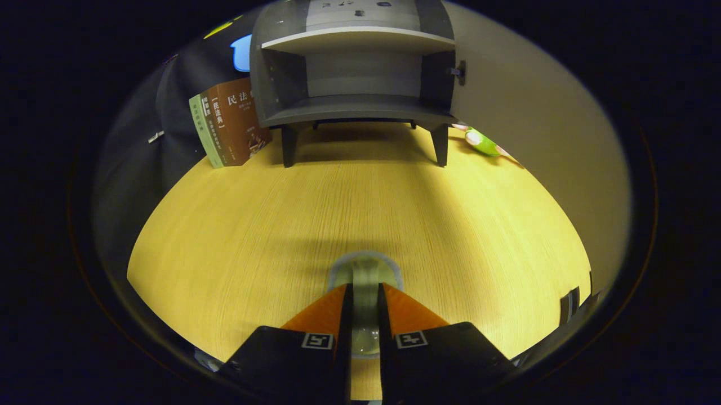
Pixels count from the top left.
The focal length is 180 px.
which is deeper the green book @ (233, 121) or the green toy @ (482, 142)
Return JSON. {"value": "green toy"}
